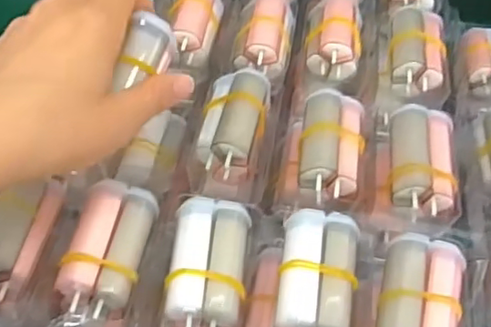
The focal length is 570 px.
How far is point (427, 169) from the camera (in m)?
0.31
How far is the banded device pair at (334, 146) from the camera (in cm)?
32.5
